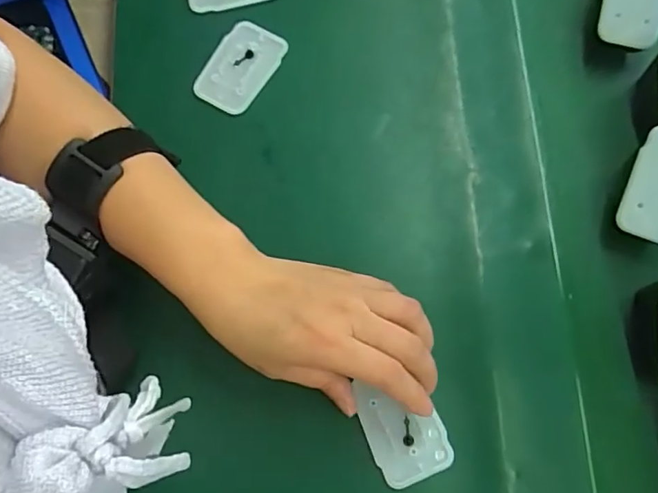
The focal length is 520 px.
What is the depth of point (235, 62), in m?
0.374
